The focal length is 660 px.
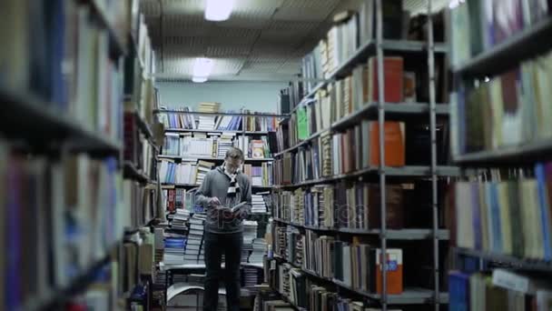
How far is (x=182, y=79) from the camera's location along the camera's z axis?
31.6ft

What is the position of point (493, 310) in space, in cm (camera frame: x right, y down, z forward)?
(85, 61, 259)

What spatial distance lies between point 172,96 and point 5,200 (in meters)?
8.61

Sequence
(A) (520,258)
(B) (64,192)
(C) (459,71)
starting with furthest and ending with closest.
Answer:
(C) (459,71), (A) (520,258), (B) (64,192)

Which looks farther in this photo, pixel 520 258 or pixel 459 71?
pixel 459 71

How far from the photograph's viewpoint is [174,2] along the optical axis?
6.09 m

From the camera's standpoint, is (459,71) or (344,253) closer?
(459,71)

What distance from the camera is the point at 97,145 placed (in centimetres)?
219

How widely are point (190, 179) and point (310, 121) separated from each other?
358 centimetres

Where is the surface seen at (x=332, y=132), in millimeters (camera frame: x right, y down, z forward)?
(412, -168, 4812)

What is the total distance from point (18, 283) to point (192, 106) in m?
8.37

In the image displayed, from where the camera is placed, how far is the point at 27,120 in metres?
1.46

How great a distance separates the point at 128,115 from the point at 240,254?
10.3 ft

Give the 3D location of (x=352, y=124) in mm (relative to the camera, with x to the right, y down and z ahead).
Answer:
(519, -212, 4480)

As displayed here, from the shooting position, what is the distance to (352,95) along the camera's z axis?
421 centimetres

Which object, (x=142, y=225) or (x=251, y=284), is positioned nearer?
(x=142, y=225)

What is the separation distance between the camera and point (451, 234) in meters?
2.94

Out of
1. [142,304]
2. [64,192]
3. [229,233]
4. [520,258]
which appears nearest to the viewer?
[64,192]

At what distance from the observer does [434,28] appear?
12.9 ft

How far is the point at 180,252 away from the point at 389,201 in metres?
5.12

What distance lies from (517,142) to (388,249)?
63.4 inches

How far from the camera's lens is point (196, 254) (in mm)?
8414

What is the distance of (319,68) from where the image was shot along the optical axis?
17.4 ft
